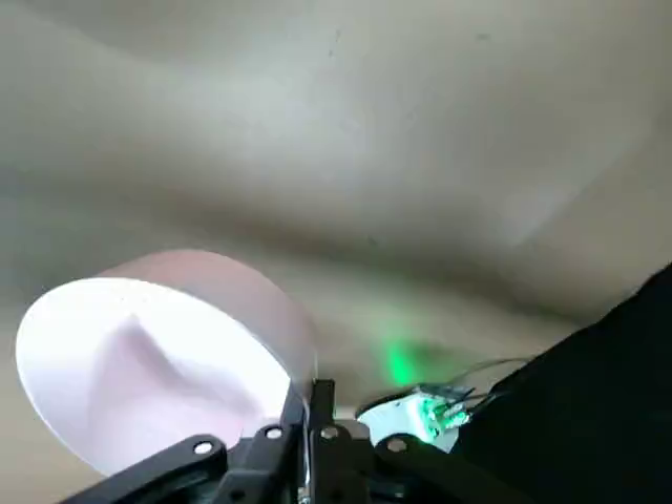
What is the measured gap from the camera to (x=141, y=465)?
0.096 metres

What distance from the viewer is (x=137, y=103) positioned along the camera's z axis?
27.0 cm

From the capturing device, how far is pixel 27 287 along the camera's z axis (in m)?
0.374

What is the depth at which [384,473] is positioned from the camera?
10.0 centimetres

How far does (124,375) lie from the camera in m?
0.180

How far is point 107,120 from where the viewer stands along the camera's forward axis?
274 millimetres

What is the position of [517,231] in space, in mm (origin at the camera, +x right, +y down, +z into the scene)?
(205, -25, 461)

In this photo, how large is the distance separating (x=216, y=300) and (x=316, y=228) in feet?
0.895

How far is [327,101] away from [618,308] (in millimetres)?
626

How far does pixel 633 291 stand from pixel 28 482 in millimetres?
1069

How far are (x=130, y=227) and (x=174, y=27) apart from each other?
17.5cm

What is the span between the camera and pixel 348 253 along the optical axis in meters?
0.431

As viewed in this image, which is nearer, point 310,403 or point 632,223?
point 310,403

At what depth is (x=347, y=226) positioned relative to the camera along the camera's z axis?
400mm

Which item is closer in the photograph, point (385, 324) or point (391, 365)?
point (385, 324)

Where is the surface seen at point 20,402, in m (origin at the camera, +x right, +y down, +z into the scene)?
(-0.404, 0.190, 0.514)

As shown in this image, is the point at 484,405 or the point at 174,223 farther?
the point at 484,405

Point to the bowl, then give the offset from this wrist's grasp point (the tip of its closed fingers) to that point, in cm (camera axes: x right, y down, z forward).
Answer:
[158,357], offset (-7.6, -0.6, 3.4)
